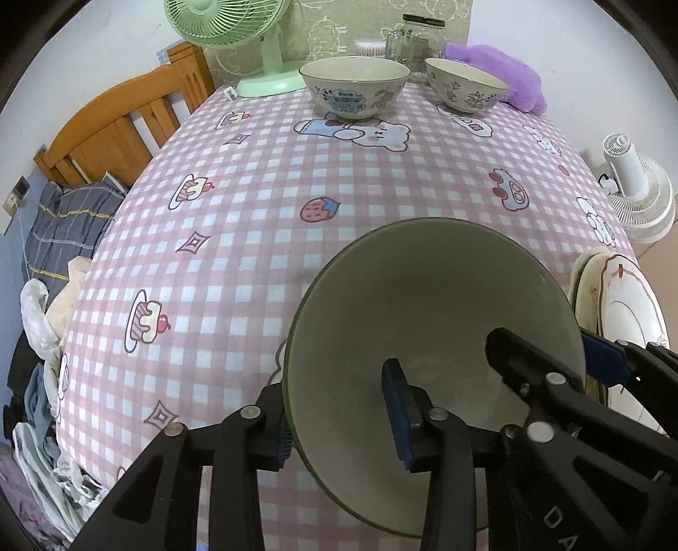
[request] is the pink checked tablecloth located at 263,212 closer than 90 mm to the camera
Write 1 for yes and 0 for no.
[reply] 0
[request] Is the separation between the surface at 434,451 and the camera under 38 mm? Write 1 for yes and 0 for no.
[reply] 0
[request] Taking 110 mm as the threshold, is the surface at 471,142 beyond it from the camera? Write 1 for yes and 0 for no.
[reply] 1
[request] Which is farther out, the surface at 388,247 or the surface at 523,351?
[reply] The surface at 388,247
